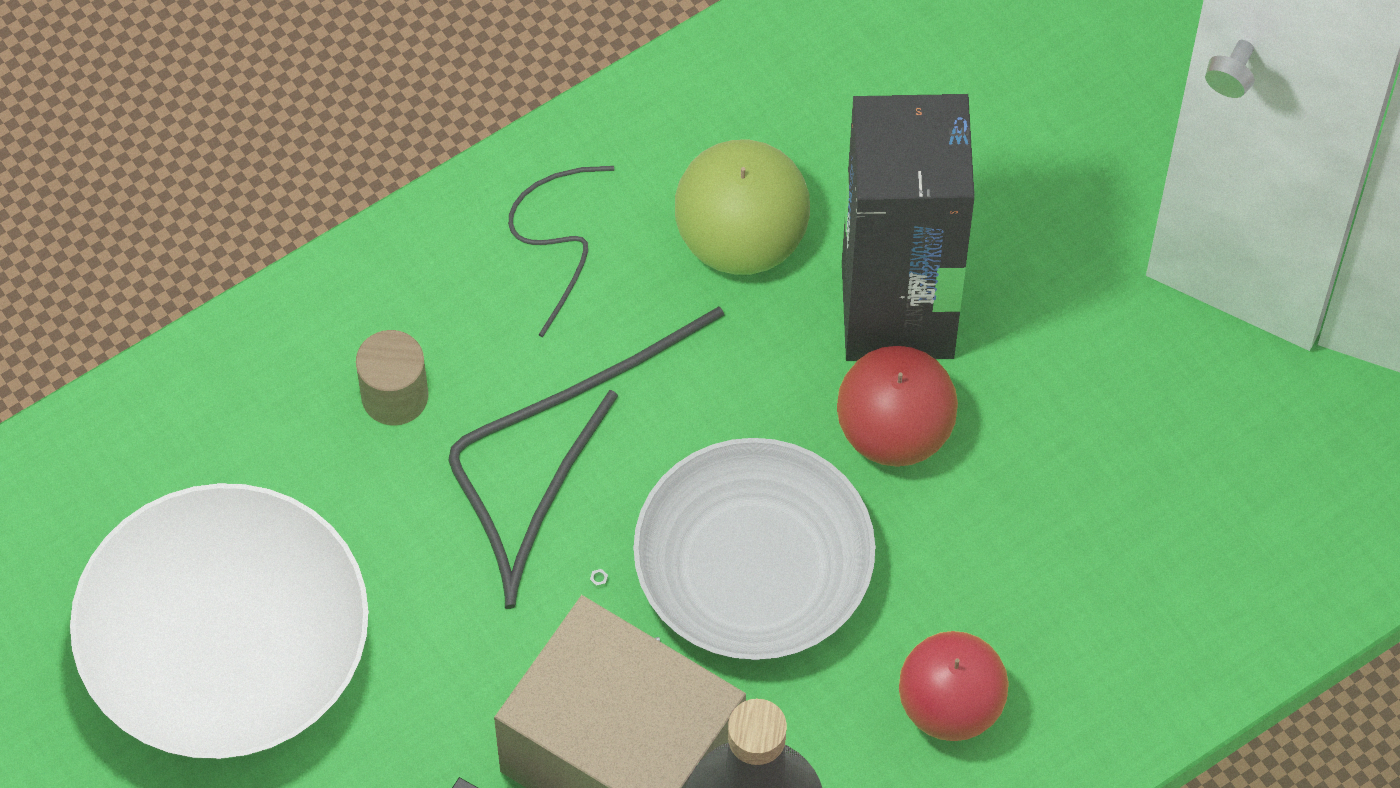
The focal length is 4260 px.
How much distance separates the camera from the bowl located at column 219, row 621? about 8.3 ft
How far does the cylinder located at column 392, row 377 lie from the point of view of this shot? about 8.4 ft
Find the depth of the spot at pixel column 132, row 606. about 8.3 ft
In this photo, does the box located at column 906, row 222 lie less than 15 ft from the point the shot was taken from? yes
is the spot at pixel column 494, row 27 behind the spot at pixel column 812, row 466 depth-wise yes
